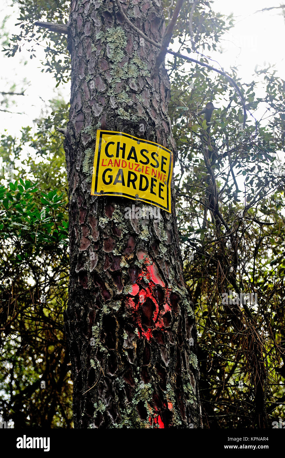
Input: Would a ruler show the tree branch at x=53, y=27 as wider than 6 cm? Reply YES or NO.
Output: NO
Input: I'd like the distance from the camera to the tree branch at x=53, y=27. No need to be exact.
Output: ~170 cm
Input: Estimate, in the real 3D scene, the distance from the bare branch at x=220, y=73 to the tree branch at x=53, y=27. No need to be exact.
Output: ~65 cm
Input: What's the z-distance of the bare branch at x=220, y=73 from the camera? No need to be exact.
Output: ~173 cm
